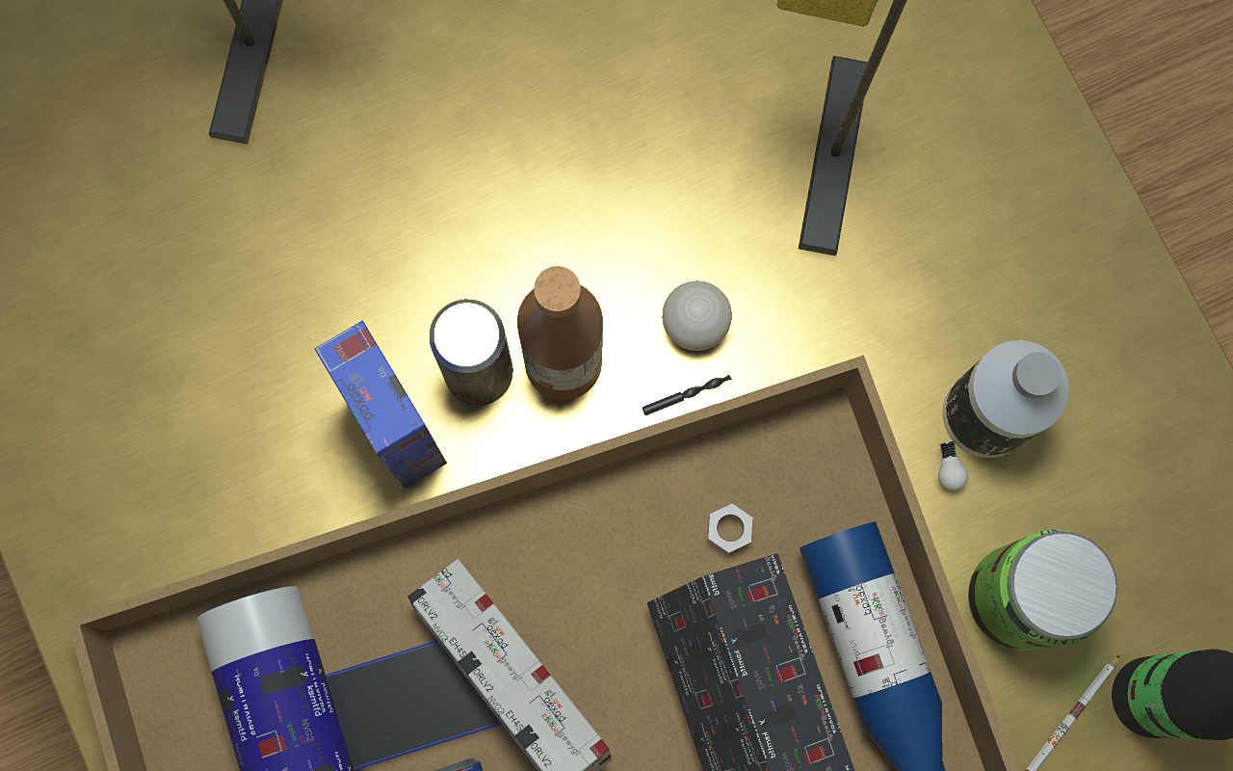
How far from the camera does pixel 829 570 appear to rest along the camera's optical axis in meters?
1.247

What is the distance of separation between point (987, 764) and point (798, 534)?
0.711 ft

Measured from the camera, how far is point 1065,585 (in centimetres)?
117.5

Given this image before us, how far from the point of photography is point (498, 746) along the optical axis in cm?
127.3

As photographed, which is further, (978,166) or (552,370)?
(978,166)

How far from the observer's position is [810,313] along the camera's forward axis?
4.403ft

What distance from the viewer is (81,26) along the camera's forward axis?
4.525 ft

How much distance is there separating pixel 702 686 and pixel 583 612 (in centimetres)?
12.0

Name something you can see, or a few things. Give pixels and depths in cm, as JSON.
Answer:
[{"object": "box", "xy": [508, 674], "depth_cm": 122.4}]

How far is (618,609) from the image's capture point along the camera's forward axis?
1.294 meters

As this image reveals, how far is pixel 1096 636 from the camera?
129.7 cm

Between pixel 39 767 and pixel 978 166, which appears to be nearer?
pixel 978 166

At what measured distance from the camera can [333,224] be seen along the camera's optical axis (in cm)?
135.1

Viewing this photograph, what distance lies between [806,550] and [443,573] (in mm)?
266

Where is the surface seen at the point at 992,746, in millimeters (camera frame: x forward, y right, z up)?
(1224, 267, -256)

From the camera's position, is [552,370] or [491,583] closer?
[552,370]

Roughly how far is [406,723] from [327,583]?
4.74 inches

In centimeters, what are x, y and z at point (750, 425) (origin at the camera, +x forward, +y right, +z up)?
(132.1, 10.3, -3.1)
